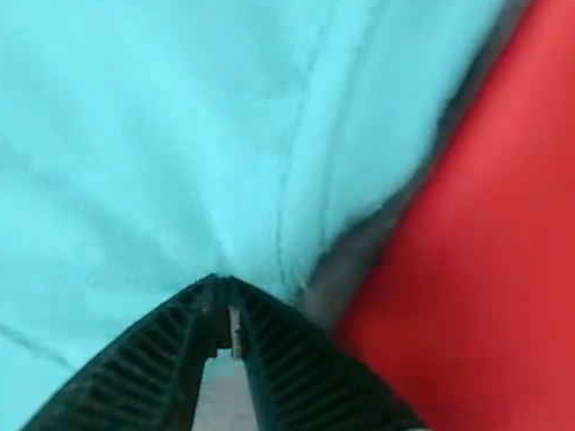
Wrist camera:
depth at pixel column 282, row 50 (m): 0.105
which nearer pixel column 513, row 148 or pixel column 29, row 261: pixel column 513, row 148
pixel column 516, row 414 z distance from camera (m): 0.126
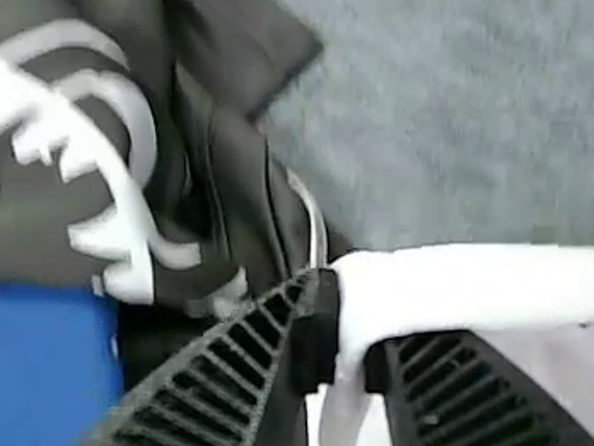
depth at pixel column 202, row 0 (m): 0.270
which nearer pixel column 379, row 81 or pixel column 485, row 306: pixel column 485, row 306
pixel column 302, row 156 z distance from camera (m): 0.250
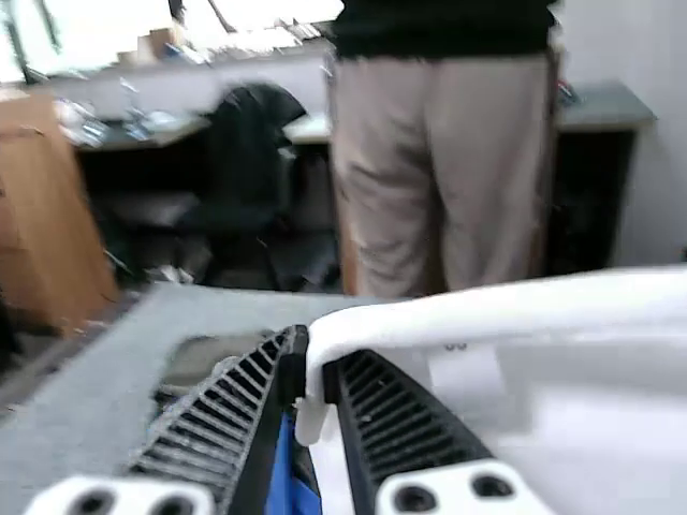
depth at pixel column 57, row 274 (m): 1.775
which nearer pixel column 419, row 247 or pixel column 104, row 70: pixel column 419, row 247
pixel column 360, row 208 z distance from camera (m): 0.809
